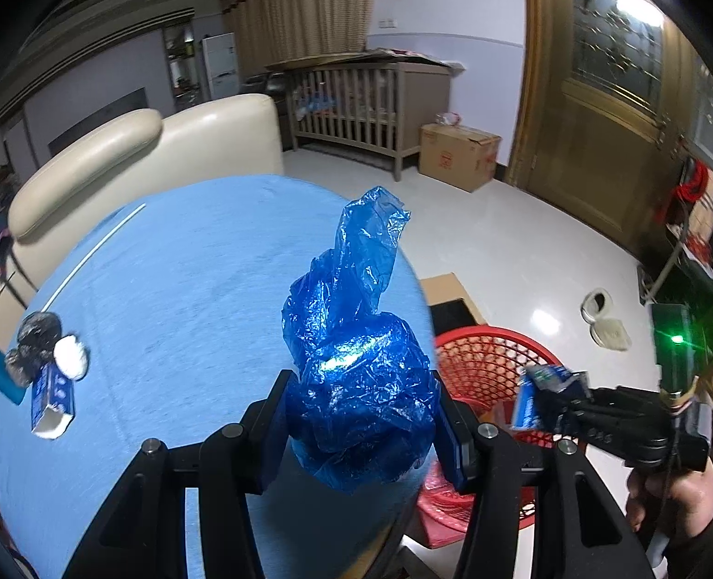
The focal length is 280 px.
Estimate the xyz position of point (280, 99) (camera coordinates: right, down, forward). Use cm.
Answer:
(-72.3, -183.7, 222.1)

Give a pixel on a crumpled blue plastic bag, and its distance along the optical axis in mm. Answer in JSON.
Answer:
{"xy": [357, 357], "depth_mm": 95}

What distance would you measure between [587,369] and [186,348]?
1.26 m

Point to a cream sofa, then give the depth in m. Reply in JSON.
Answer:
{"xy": [140, 144], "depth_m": 0.510}

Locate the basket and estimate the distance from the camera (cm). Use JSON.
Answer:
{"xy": [486, 352], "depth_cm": 31.9}

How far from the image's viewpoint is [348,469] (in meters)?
0.08

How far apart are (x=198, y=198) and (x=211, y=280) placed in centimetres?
31.1

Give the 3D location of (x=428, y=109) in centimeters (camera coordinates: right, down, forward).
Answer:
(50.1, -127.1, 166.1)

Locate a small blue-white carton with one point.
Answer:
[52, 398]

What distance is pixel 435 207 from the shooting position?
5.293ft

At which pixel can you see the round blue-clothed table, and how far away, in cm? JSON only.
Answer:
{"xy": [196, 274], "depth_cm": 34.3}

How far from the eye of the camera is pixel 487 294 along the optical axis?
111.8cm

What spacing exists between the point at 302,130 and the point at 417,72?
1222 mm

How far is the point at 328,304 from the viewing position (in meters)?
0.11

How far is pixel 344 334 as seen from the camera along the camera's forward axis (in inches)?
4.03

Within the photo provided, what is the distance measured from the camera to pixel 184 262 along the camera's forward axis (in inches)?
14.27

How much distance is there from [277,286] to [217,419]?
161mm

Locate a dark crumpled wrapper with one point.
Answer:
(34, 334)

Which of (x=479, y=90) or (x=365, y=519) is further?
(x=479, y=90)

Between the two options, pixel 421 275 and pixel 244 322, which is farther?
pixel 421 275

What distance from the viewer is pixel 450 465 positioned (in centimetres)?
7.0

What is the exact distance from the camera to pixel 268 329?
0.900 ft

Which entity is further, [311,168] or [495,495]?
[311,168]
